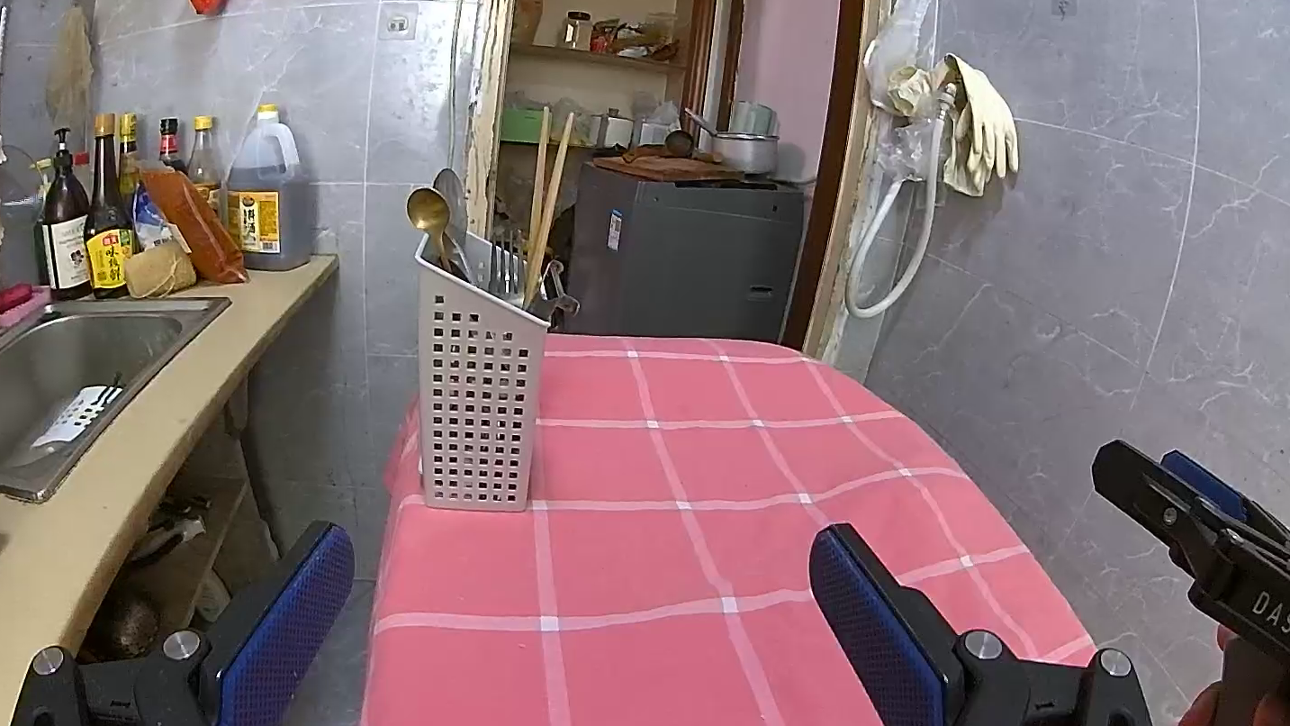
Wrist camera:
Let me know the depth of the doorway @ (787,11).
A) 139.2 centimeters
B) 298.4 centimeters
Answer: A
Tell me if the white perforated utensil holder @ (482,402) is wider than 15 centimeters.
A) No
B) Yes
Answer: A
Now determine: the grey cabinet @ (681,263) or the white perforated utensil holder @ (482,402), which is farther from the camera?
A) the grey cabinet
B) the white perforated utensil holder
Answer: A
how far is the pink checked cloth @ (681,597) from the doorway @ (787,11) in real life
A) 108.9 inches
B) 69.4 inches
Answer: B
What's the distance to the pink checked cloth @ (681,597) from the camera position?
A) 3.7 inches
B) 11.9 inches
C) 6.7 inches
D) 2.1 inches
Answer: B
